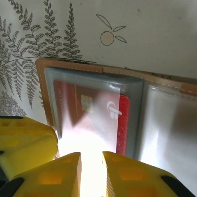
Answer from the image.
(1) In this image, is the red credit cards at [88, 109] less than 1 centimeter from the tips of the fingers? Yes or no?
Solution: no
